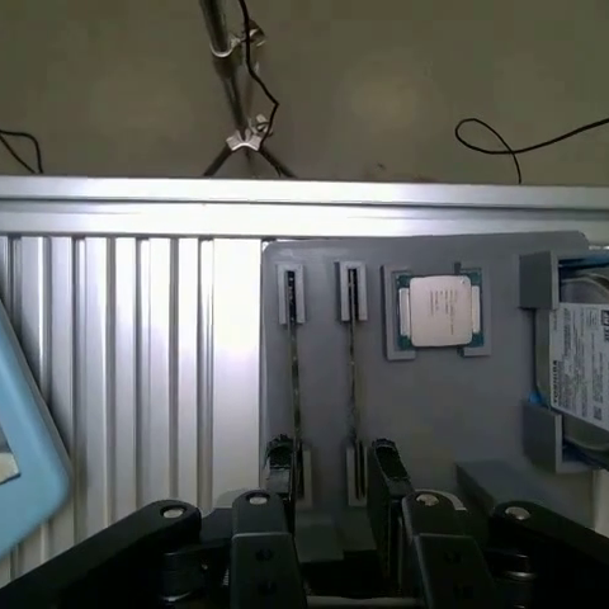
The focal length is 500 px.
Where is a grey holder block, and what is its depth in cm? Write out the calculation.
Position in the image: (542, 424)
Edge pixels: (525, 400), (563, 472)
Apparent size = √((563 - 525)² + (472 - 400)²) = 81 px
Actual size ≈ 4.7 cm
Distance = focal length × actual size / apparent size = 500 × 4.7 / 81 = 29.0 cm
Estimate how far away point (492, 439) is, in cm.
31.5
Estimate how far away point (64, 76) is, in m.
1.14
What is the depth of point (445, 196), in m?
0.32
